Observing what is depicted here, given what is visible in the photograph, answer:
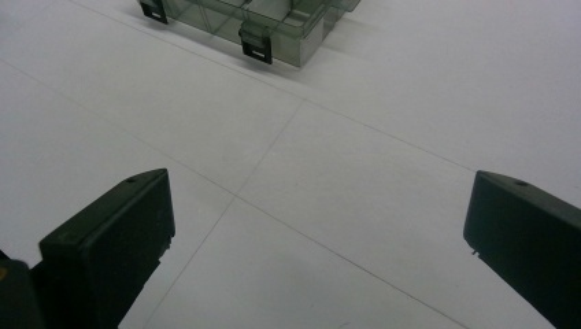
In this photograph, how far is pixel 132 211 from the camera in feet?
0.23

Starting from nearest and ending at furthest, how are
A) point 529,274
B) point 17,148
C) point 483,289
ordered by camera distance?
point 529,274 < point 483,289 < point 17,148

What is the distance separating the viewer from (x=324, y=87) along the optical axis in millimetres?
239

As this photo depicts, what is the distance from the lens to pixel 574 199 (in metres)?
0.18

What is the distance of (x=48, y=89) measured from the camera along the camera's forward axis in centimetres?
26.0

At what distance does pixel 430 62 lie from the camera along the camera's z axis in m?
0.24

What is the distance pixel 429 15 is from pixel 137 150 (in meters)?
0.28

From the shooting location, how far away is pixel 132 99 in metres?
0.25

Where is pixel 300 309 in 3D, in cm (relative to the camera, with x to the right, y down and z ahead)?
(0.6, 8.2, 16.8)

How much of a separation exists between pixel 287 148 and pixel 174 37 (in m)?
0.16

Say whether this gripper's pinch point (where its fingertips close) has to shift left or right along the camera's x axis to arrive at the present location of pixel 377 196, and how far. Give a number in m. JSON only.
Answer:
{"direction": "right", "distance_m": 0.048}

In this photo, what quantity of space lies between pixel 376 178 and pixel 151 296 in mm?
158

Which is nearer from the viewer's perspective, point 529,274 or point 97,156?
point 529,274

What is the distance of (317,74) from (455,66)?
11.2 cm

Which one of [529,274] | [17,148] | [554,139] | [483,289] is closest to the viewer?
[529,274]

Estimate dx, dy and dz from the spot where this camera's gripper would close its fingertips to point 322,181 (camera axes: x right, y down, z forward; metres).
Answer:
(0.013, 0.005, 0.090)

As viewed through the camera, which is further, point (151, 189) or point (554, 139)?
point (554, 139)

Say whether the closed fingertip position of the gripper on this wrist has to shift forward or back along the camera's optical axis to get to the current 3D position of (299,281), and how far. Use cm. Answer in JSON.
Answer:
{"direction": "forward", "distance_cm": 6.2}

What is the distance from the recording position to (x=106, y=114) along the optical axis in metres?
0.24

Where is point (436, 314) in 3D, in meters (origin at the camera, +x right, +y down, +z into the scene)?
(0.080, 0.083, 0.162)

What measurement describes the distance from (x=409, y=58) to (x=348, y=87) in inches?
2.35

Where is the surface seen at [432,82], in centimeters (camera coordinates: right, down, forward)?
(11.3, -6.4, 23.4)

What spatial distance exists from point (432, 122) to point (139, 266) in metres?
0.21

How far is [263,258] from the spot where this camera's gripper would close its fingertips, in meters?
0.09

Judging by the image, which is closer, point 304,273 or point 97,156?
point 304,273

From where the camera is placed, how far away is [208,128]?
0.753 ft

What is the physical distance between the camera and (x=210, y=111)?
0.24 meters
